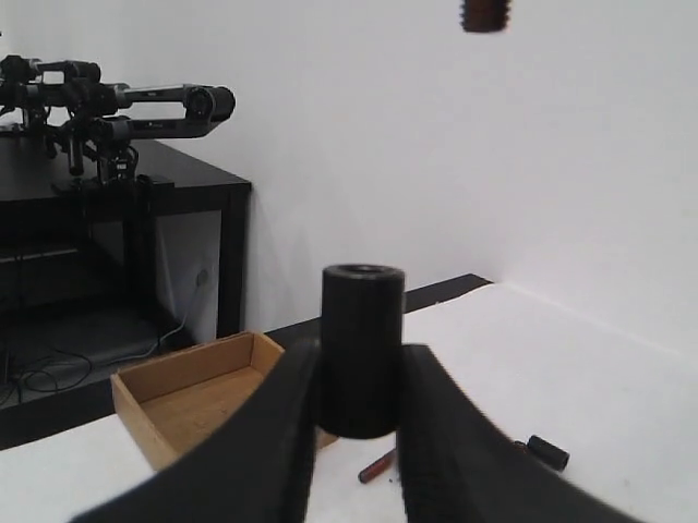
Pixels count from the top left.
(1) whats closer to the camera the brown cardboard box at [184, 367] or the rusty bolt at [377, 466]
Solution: the rusty bolt
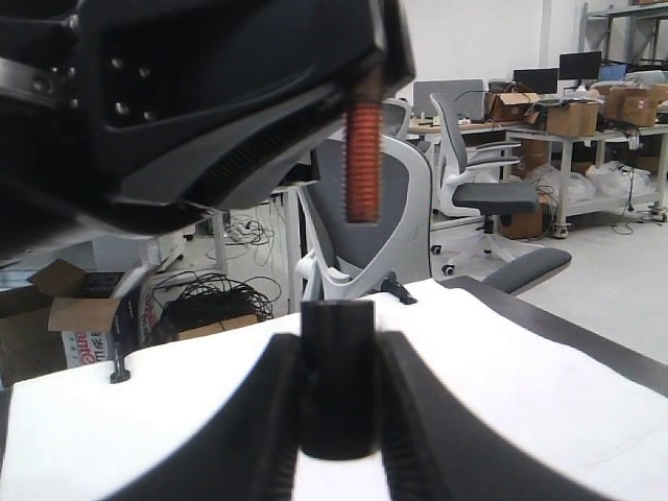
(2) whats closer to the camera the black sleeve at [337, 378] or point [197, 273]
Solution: the black sleeve at [337, 378]
